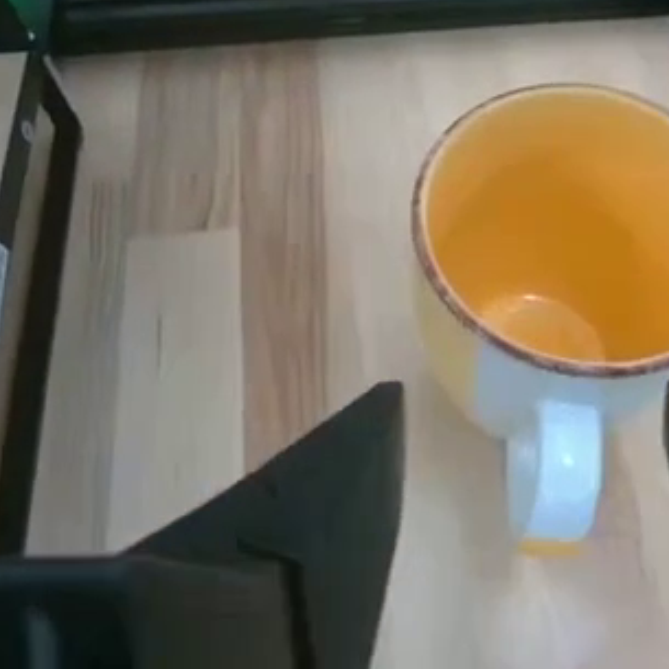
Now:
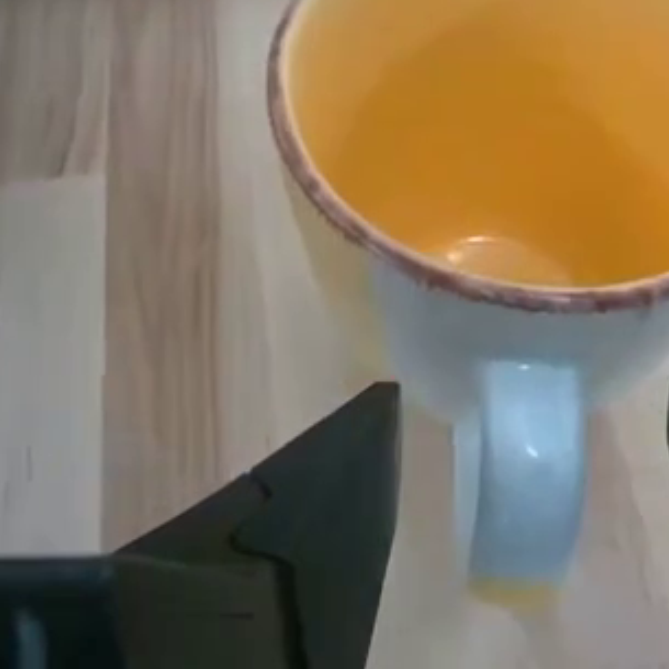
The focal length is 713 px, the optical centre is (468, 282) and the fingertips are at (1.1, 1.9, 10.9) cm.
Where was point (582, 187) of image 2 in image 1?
[608, 269]
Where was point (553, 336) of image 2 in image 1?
[585, 390]
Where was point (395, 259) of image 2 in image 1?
[492, 340]
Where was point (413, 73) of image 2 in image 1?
[495, 188]
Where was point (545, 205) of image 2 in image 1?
[580, 277]
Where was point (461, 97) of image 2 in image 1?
[526, 202]
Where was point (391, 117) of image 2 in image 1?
[477, 216]
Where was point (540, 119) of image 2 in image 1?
[580, 220]
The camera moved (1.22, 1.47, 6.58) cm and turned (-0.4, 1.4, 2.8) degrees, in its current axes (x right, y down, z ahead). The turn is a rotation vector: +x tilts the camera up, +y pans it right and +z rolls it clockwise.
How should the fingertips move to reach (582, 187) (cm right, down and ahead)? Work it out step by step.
Same point in image 1: (608, 269)
Lens distortion: small
Without the rotation = (608, 269) rotated by (0.4, -1.4, -2.8) degrees = (589, 258)
Shift in y = 258 - 187 = 71 px
Pixels from centre = 258 - 282 = -24 px
Depth = (focal length × move down - pixels from centre × move ahead) / shift = (713 × 1.47 - (-24) × 6.58) / 71 = (1048.11 - (-157.92)) / 71 = 1206.03 / 71 = 17.0 cm
Right of the camera = (x - centre x) × depth / focal length = (582 - 468) × 17.0 / 713 = 2.7 cm
Down from the camera = (y - centre y) × depth / focal length = (187 - 282) × 17.0 / 713 = -2.3 cm
Offset = (right, down, depth) - fingertips = (2.7, -2.3, 17.0) - (1.1, 1.9, 10.9) = (1.6, -4.2, 6.1) cm
Between the fingers? no
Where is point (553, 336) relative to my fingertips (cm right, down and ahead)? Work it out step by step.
Same point in image 1: (585, 390)
Lens distortion: small
Without the rotation = (585, 390) rotated by (0.4, -1.4, -2.8) degrees = (572, 379)
Shift in y = 379 - 336 = 43 px
Pixels from centre = 379 - 282 = 97 px
Depth = (focal length × move down - pixels from centre × move ahead) / shift = (713 × 1.47 - 97 × 6.58) / 43 = (1048.11 - 638.26) / 43 = 409.85 / 43 = 9.5 cm
Right of the camera = (x - centre x) × depth / focal length = (553 - 468) × 9.5 / 713 = 1.1 cm
Down from the camera = (y - centre y) × depth / focal length = (336 - 282) × 9.5 / 713 = 0.7 cm
Offset = (right, down, depth) - fingertips = (1.1, 0.7, 9.5) - (1.1, 1.9, 10.9) = (0.0, -1.2, -1.4) cm
Between the fingers? maybe
